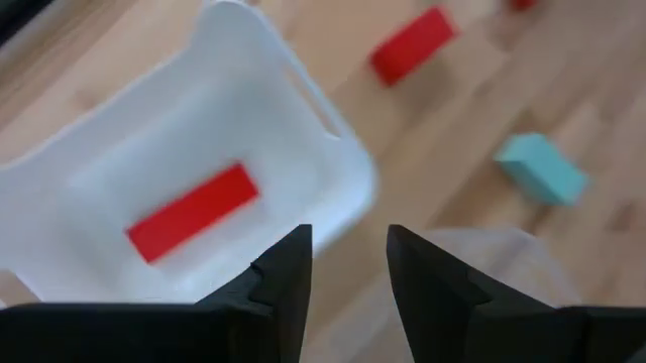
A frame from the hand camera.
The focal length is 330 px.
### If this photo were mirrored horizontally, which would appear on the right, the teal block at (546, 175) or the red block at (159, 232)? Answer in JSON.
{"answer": "the red block"}

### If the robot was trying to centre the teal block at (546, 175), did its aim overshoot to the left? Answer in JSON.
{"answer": "yes"}

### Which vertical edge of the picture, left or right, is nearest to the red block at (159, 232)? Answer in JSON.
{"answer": "left"}

